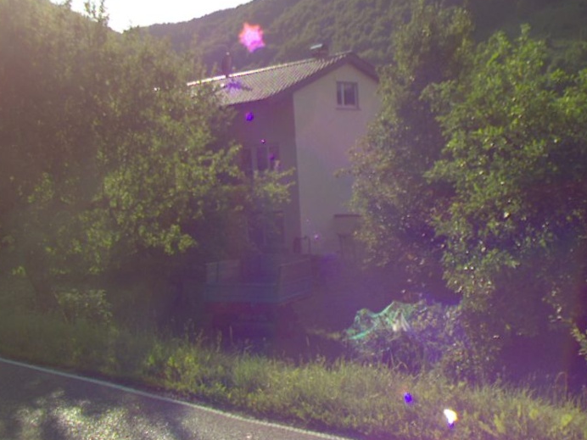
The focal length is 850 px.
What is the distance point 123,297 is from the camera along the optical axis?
78.7 ft

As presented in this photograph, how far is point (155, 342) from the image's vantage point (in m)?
17.6

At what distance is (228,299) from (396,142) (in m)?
6.09

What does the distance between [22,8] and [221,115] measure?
16.7 metres

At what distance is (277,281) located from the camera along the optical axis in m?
20.4

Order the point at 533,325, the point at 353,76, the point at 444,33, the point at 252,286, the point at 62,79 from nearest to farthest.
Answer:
1. the point at 533,325
2. the point at 62,79
3. the point at 252,286
4. the point at 444,33
5. the point at 353,76

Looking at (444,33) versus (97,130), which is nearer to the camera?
(97,130)

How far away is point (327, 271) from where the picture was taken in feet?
93.8

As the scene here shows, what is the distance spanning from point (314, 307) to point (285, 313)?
20.3ft

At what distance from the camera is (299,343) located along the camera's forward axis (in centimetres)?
1821

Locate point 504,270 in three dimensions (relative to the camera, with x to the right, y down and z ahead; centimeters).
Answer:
(184, 42, 744)

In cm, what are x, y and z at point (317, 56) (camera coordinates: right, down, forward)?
(105, -696, 3675)

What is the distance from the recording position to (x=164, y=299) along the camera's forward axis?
24.2 m

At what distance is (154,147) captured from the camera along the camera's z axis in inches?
610

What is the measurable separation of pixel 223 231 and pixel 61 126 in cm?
826

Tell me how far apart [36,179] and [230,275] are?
696 centimetres

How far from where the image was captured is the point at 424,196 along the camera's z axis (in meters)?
21.9

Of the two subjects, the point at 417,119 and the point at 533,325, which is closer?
the point at 533,325

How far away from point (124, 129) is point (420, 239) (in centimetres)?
740

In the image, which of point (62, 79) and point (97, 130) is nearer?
point (62, 79)

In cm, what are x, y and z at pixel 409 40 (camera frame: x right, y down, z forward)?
(307, -465, 2236)

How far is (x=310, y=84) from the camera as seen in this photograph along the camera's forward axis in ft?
109

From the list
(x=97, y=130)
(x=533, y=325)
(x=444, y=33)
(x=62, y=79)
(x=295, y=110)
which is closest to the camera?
(x=533, y=325)
